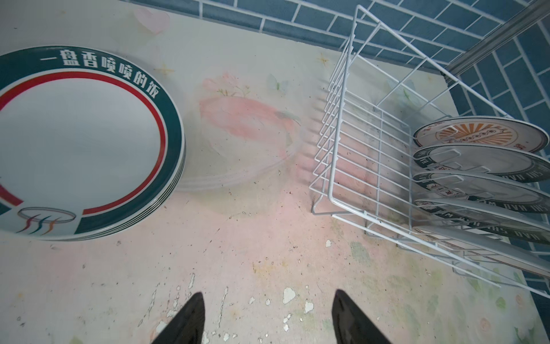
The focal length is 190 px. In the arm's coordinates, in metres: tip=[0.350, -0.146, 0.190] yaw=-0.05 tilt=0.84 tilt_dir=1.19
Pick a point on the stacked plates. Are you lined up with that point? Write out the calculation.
Stacked plates: at (89, 143)
Spot straight below the gripper: (218, 271)
Error right in the picture ≈ -0.158 m
Error up in the picture ≈ 0.135 m
Picture right, in the arm's axes = (cos(yaw), sin(yaw)) = (cos(-0.05), sin(-0.05)) = (0.999, -0.050)
Picture up, in the arm's axes = (-sin(yaw), cos(yaw)) = (0.050, 0.999)
Move = error right × picture right + error up × picture up = -0.158 × (0.999, -0.050) + 0.135 × (0.050, 0.999) = (-0.151, 0.143) m
Target = tip + move = (0.350, -0.146) + (-0.151, 0.143) = (0.199, -0.003) m
Distance to move = √((-0.151)² + 0.143²) = 0.208 m
Lined up (within 0.02 m)? 0.208 ≥ 0.02, so no
